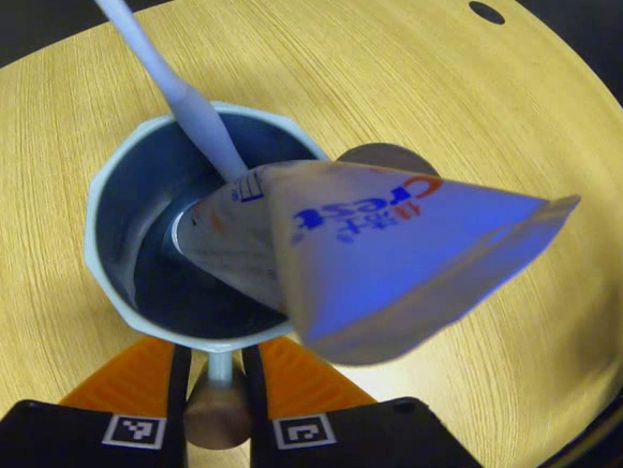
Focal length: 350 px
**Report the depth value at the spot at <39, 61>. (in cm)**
24.2cm

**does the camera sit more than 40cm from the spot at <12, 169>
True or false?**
False

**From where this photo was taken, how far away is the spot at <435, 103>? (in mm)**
315mm

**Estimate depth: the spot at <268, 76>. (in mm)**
289mm

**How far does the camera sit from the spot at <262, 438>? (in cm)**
7.0cm

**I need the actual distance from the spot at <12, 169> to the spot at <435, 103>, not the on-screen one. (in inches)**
16.8in

